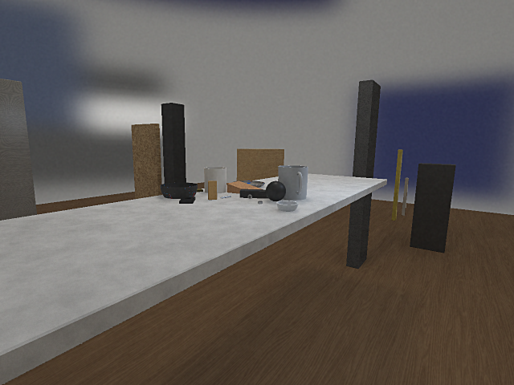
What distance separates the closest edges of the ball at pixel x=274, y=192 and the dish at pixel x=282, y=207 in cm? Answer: 6.1 cm
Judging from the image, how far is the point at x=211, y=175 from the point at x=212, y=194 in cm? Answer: 13.1 cm
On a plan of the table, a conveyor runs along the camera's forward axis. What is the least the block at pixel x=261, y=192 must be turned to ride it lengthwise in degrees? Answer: 86 deg
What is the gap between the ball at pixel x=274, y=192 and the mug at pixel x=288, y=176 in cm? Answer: 1.1 cm
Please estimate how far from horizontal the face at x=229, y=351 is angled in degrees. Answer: 0 deg
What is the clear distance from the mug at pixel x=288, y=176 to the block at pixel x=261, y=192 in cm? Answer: 2.2 cm
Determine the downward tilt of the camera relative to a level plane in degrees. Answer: 9 deg
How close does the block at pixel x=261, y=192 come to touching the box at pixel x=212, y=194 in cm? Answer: 7.8 cm
